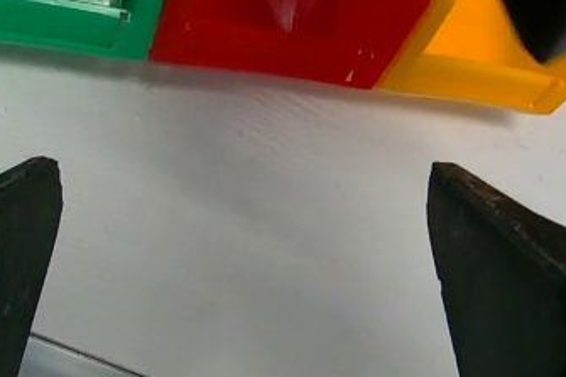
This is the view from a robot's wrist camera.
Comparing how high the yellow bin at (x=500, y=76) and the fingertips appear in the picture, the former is higher.
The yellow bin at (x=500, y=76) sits 25.2 centimeters from the gripper's fingertips.
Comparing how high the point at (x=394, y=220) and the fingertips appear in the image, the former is lower.
